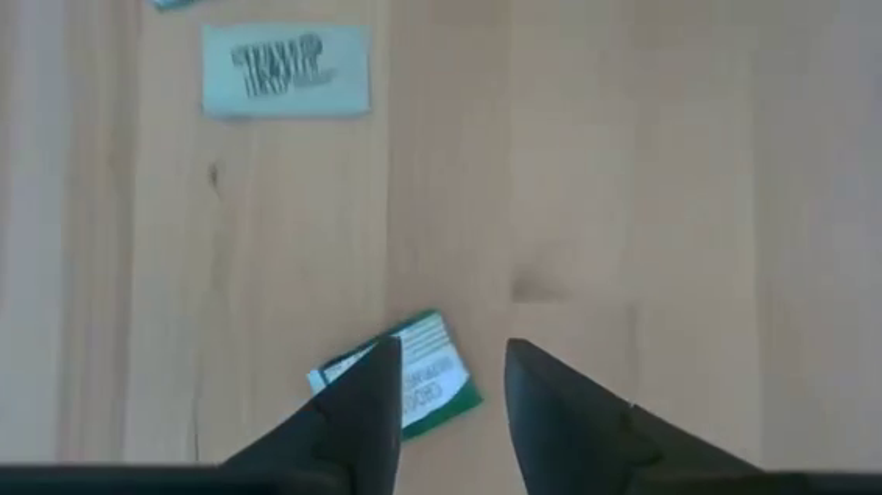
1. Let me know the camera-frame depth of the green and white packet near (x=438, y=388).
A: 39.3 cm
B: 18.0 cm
B: 18.0 cm
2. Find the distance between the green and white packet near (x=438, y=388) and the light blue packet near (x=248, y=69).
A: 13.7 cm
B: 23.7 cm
A: 13.7 cm
